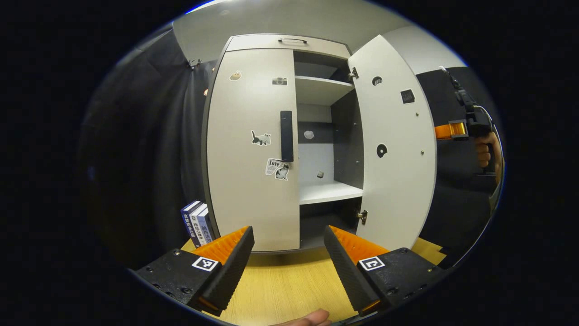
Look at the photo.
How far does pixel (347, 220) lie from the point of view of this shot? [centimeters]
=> 57.9 centimeters.
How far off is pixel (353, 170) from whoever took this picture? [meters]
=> 0.535 meters.
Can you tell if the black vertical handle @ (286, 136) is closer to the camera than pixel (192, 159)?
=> Yes.
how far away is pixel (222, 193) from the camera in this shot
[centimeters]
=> 35.5 centimeters.
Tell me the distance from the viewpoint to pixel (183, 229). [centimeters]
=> 57.9 centimeters.
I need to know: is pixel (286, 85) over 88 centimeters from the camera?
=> No.
